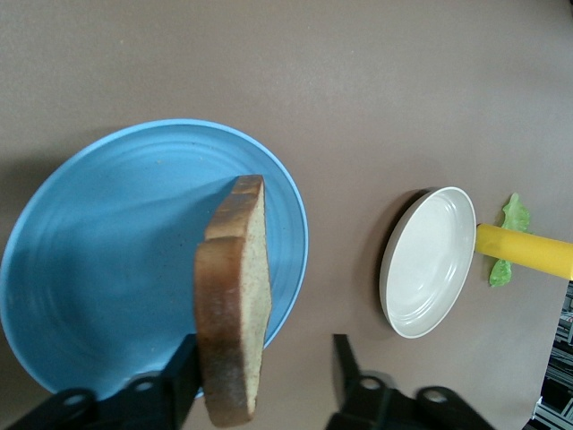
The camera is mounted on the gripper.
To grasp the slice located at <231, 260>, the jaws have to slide left.
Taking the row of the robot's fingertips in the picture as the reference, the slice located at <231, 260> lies above it.
